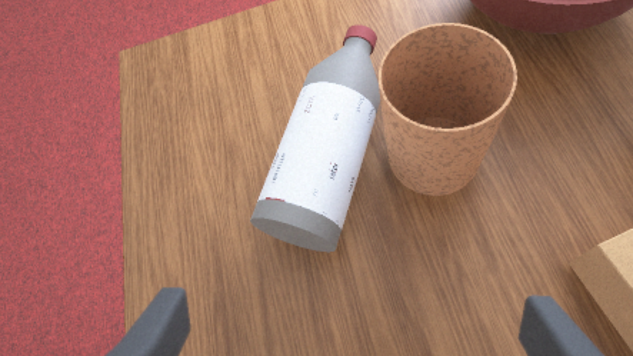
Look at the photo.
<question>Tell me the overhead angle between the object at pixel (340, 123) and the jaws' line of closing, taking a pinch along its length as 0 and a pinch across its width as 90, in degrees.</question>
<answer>74°</answer>
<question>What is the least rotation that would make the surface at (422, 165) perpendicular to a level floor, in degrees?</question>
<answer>2°</answer>
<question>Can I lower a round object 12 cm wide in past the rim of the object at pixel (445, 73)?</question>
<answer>No</answer>
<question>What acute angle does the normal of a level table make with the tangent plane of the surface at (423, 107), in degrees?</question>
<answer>2°</answer>
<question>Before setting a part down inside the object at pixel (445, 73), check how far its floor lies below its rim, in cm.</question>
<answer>11 cm</answer>
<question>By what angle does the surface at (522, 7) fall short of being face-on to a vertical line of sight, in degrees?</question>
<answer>84°</answer>
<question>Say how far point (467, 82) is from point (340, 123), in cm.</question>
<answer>10 cm</answer>
